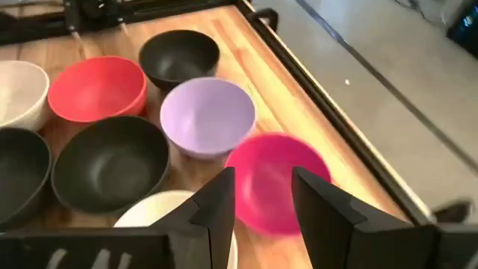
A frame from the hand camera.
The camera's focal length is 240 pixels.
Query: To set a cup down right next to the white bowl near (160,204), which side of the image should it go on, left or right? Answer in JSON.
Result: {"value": "left"}
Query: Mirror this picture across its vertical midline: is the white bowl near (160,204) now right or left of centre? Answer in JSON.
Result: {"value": "right"}
